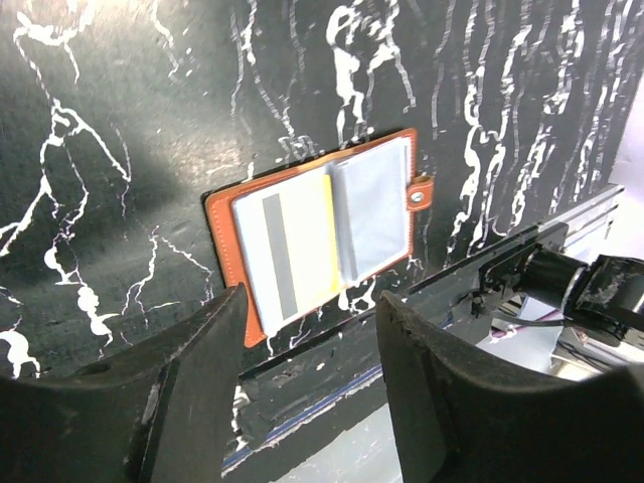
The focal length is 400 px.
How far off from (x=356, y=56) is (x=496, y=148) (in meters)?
0.195

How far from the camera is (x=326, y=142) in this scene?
24.0 centimetres

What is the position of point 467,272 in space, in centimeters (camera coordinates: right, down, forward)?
(16.0, 2.9, 41.3)

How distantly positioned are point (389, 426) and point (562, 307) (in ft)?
0.762

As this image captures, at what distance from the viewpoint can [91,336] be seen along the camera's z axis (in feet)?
0.633

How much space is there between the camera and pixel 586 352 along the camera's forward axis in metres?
0.707

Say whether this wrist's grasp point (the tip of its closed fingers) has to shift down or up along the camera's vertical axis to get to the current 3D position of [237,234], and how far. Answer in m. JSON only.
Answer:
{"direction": "up", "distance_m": 0.024}

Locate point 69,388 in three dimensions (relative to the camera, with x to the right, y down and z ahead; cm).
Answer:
(-2.7, 1.6, 4.3)

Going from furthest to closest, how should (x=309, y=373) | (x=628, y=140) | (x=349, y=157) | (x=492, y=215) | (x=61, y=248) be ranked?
(x=628, y=140), (x=492, y=215), (x=309, y=373), (x=349, y=157), (x=61, y=248)

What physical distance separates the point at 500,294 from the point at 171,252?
389 millimetres

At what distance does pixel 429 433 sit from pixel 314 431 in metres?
0.286

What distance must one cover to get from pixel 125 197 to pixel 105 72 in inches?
2.09

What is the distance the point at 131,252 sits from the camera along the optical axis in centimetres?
19.1

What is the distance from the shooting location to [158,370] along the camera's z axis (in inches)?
2.86

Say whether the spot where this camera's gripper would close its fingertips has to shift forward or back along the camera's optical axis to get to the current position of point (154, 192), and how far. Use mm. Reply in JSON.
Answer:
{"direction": "forward", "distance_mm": 38}

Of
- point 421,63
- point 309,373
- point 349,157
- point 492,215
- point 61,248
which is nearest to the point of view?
point 61,248

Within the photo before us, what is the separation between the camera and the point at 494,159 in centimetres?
36.7

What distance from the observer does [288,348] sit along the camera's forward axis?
0.283 m

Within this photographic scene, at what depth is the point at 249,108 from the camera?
0.663 ft

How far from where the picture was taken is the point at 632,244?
0.639 m

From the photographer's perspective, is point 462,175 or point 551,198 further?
point 551,198

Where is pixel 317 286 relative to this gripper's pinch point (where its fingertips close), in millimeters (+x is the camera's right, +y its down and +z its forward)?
(4, 9, 116)

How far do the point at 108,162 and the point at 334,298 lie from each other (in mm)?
179

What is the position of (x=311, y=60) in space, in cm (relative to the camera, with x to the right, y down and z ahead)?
(-0.2, -10.0, 21.5)

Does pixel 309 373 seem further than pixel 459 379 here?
Yes

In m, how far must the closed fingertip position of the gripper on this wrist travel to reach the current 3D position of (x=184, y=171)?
0.093
